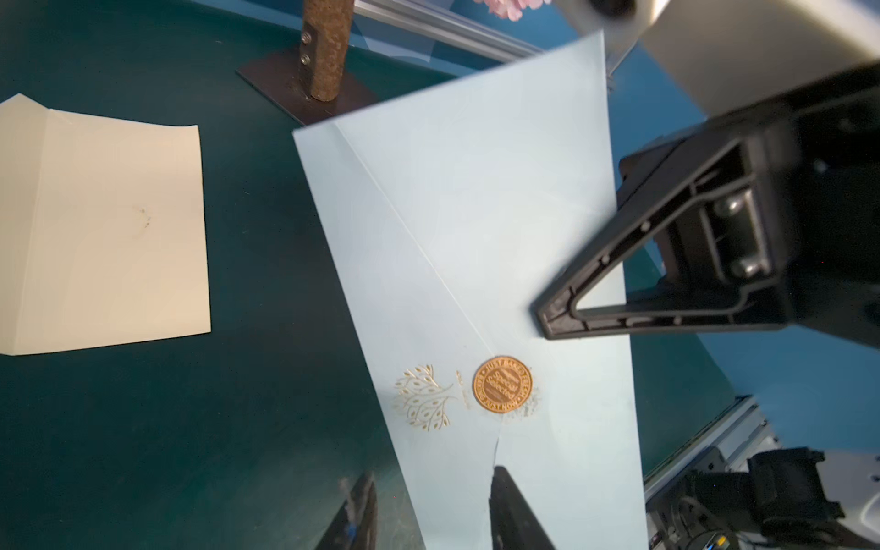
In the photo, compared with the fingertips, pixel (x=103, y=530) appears lower.
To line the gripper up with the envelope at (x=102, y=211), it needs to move 28 cm to the left.
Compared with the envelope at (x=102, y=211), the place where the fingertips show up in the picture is lower.
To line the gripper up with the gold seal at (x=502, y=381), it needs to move 3 cm to the right.
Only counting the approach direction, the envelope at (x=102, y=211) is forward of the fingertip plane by 20 cm.
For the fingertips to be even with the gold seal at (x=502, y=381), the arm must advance 4 cm.
